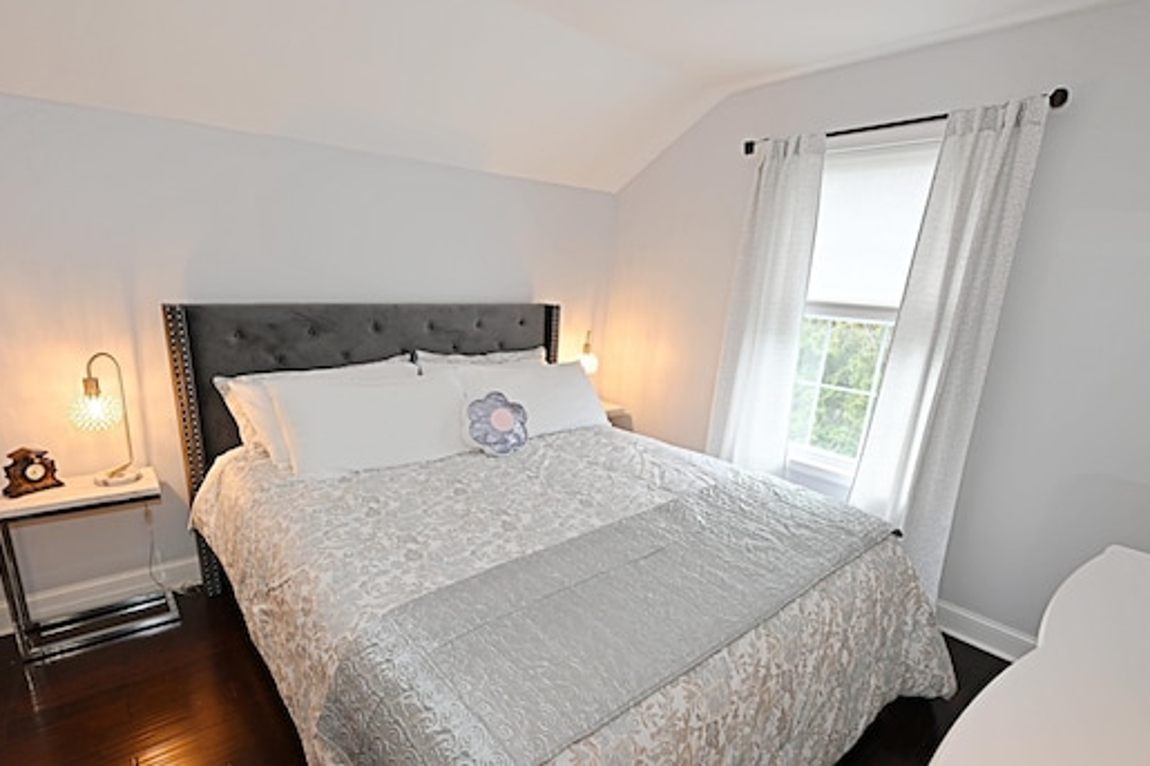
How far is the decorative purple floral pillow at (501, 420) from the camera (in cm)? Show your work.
Endpoints: (497, 391), (497, 455)
True span ≈ 26.9 cm
Span in the image = 455 - 391 = 64 px
Focal length ≈ 590 px
Depth = focal length * true span / span in the image = 590 * 26.9 / 64 = 248.0 cm
